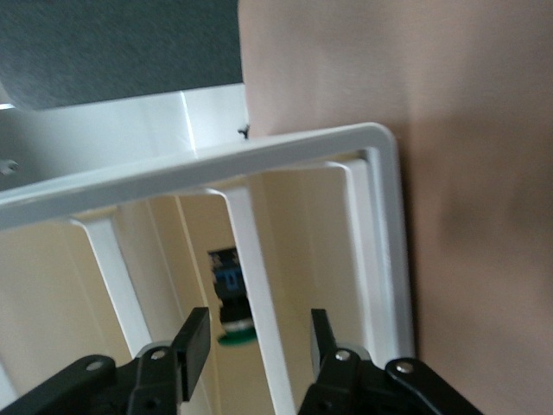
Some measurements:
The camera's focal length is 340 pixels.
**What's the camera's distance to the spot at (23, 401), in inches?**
Approximately 3.6 inches

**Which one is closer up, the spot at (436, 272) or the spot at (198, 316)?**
The spot at (198, 316)

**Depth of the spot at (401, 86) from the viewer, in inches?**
Approximately 6.9 inches

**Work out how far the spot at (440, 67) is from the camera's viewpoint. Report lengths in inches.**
Approximately 5.8 inches

